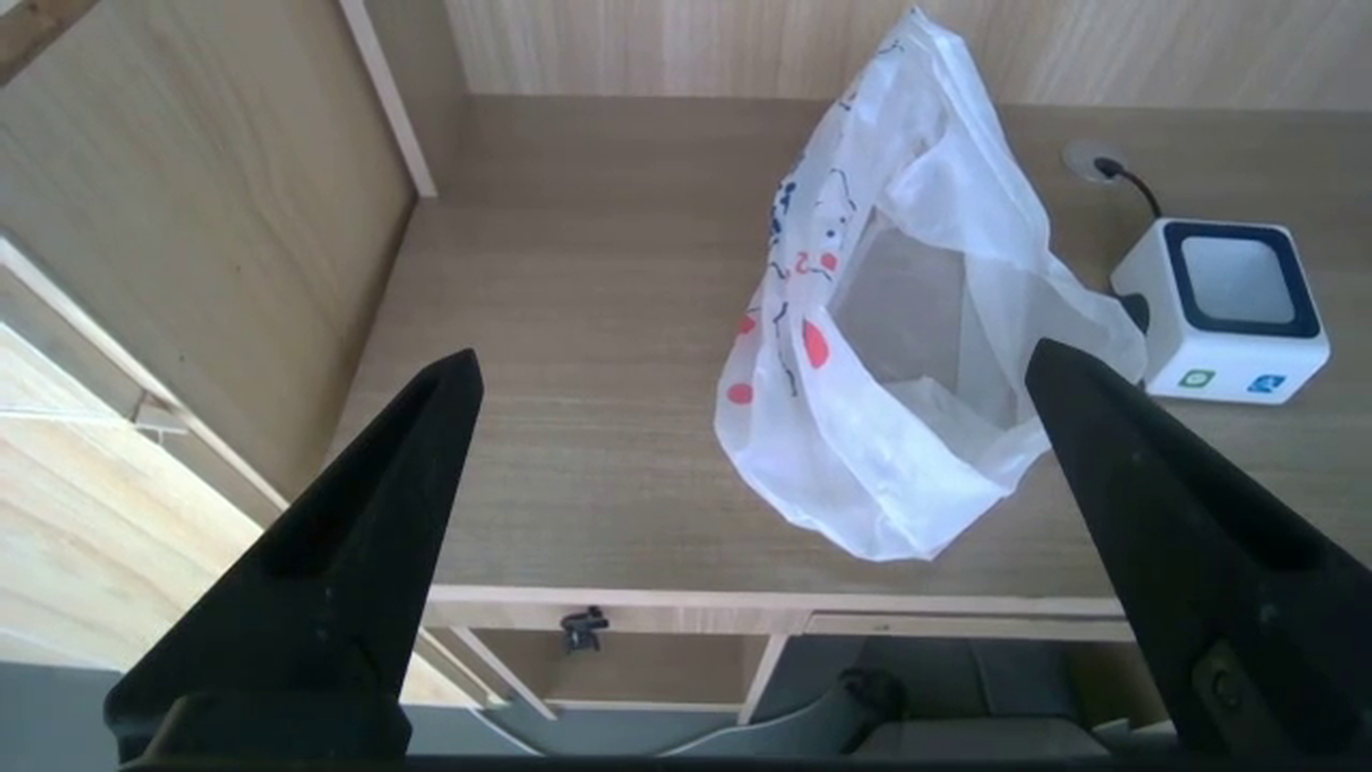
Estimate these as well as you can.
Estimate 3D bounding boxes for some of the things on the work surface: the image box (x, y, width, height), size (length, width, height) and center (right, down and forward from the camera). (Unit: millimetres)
white plastic bag: [716, 11, 429, 549], [310, 233, 139], [142, -58, 447] mm

